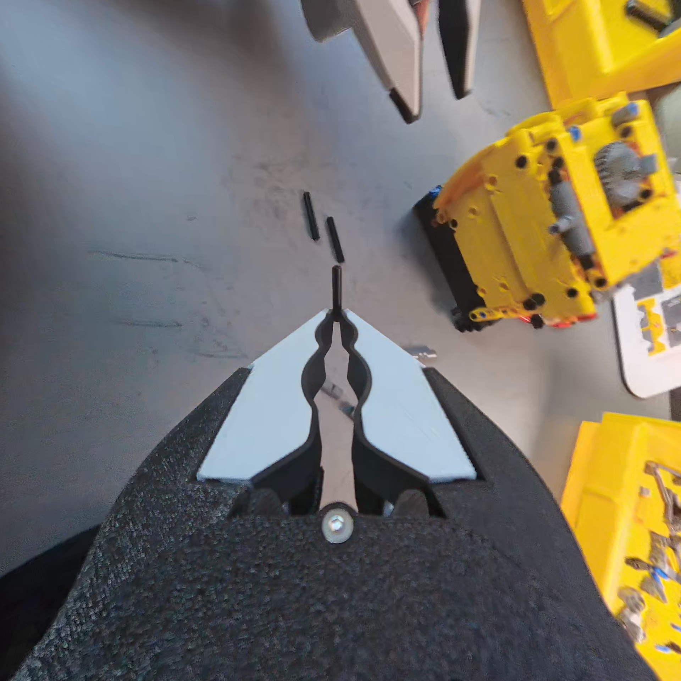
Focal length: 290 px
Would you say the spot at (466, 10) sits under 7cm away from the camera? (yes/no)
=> no
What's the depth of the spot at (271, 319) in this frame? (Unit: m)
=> 0.182
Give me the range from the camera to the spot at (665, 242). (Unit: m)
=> 0.144
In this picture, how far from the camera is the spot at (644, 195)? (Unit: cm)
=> 14.7
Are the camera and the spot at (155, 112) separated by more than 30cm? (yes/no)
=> no
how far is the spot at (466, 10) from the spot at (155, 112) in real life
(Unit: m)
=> 0.165
